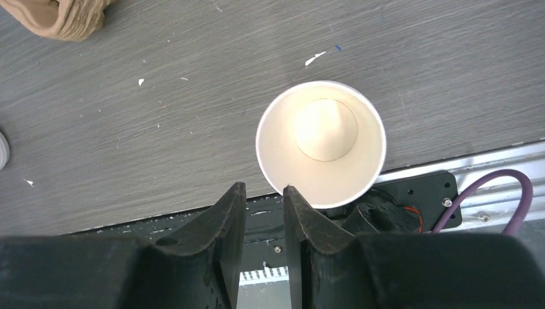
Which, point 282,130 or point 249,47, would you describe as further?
point 249,47

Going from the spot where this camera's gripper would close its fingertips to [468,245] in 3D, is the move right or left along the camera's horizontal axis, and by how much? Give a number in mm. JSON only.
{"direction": "right", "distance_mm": 27}

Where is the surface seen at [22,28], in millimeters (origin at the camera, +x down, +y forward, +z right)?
(-183, 388, -348)

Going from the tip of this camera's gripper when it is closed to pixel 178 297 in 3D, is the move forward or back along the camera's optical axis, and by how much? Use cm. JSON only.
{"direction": "back", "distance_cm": 9.8}

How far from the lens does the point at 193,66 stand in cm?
35.4

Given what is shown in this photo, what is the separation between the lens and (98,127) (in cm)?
40.4

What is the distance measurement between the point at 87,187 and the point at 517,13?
59.1 centimetres

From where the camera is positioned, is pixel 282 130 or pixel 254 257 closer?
pixel 282 130

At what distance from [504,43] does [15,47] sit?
62.3 cm

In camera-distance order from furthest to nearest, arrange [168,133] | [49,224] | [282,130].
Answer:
[49,224] → [168,133] → [282,130]

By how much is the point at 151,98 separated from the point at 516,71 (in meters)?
0.43

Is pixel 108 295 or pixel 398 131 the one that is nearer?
pixel 108 295

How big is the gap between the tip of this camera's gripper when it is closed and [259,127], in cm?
6.1

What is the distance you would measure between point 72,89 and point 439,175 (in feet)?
1.65

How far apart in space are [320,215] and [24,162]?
54.2cm

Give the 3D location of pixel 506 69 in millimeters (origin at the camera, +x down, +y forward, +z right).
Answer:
(-94, 291, 251)

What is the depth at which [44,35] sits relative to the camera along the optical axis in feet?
0.97

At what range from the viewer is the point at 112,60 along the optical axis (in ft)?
1.23

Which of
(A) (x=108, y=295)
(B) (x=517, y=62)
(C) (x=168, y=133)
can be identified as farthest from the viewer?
(C) (x=168, y=133)

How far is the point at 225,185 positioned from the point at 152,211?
12.9 centimetres

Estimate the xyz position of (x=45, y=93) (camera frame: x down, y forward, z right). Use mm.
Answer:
(-96, 407, -331)

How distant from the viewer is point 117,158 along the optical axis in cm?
41.0

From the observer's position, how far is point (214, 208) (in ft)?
0.35

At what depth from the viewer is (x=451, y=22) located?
289mm

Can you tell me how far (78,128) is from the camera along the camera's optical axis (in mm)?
411

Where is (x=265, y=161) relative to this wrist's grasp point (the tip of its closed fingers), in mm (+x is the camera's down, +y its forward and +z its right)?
(-15, 60, 0)

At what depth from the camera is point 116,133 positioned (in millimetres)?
401
